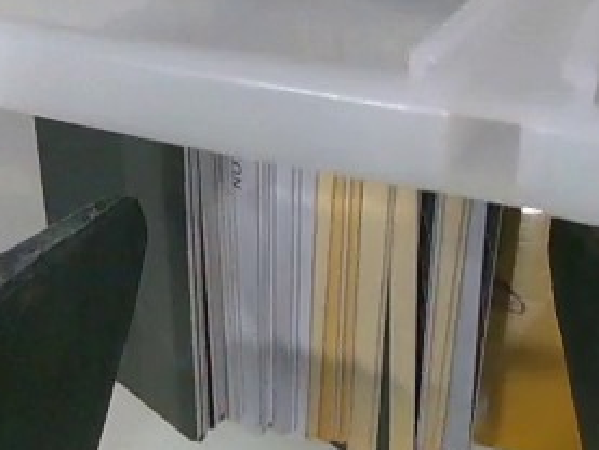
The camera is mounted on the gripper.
(1) Can you tell how far the point at (27, 412) is from the camera, in metres?
Solution: 0.11 m or so.
(2) Check whether the distance from the camera to the point at (574, 202) exceeds 0.18 m.
Solution: no
(3) Can you tell how far the point at (217, 187) is from the camera, in metres?
Solution: 0.15 m from the camera.
(4) Let me check the distance from the point at (217, 187) to the point at (63, 189). (Unit: metres)
Solution: About 0.05 m apart.
